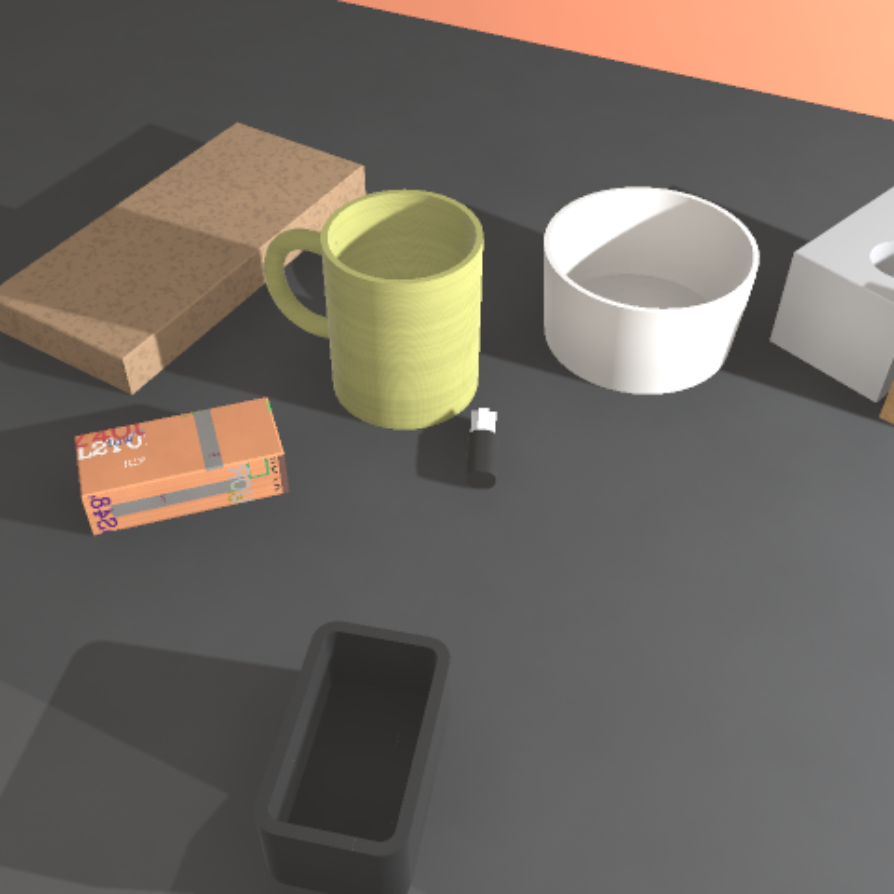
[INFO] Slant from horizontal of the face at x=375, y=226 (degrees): 90 deg
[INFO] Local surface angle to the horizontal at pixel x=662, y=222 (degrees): 86 deg
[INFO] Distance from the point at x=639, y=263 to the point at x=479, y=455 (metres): 0.173 m
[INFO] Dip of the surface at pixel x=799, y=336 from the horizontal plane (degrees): 90 deg
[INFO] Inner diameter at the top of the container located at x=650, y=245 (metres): 0.098 m
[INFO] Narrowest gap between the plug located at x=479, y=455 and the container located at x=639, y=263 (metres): 0.055 m
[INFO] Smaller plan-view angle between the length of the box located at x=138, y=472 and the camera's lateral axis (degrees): 18 deg
